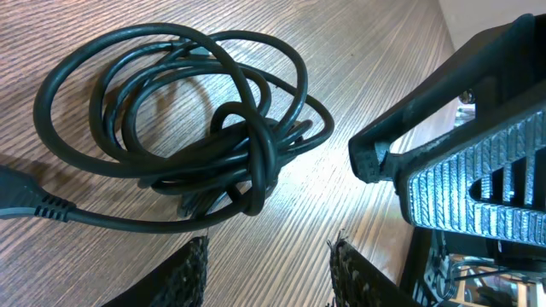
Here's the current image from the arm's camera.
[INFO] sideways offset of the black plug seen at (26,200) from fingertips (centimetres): left: 10.7
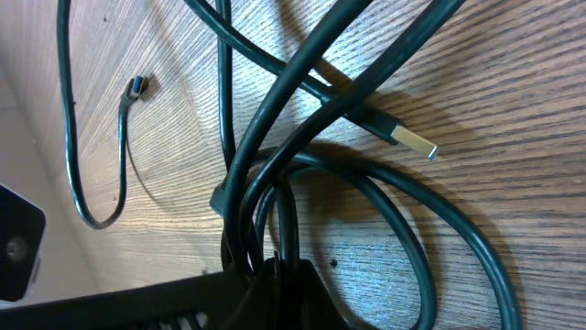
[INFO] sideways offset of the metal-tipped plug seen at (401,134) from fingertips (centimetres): right: 3.5
